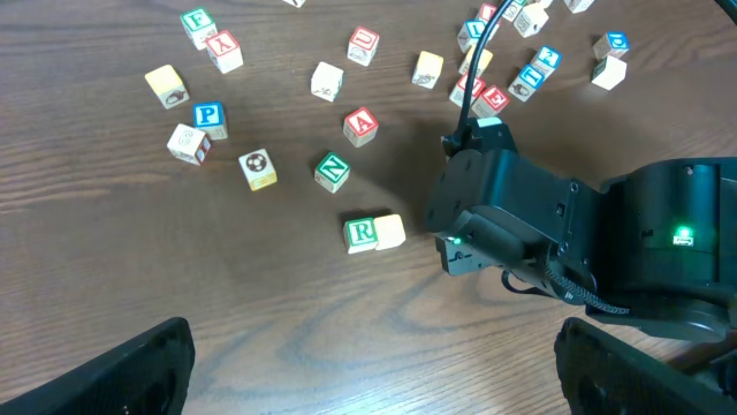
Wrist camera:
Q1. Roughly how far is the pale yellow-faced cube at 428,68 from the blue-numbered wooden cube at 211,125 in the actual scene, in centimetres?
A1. The actual distance between the pale yellow-faced cube at 428,68 and the blue-numbered wooden cube at 211,125 is close to 27.0 cm.

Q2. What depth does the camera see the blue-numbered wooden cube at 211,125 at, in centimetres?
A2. The distance between the lens and the blue-numbered wooden cube at 211,125 is 40.1 cm.

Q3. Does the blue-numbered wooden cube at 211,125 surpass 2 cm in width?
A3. Yes.

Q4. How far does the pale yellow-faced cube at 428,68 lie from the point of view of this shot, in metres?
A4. The z-distance from the camera to the pale yellow-faced cube at 428,68 is 0.473 m.

